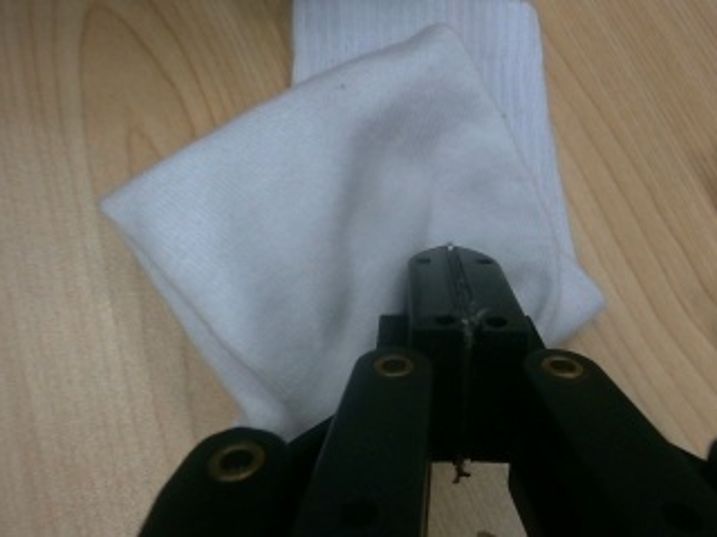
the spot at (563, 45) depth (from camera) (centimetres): 15.0
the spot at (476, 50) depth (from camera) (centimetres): 13.8
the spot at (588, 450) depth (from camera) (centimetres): 5.3
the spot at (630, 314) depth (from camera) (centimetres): 12.1
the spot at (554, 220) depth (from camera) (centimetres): 12.7
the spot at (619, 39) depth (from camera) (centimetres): 15.4
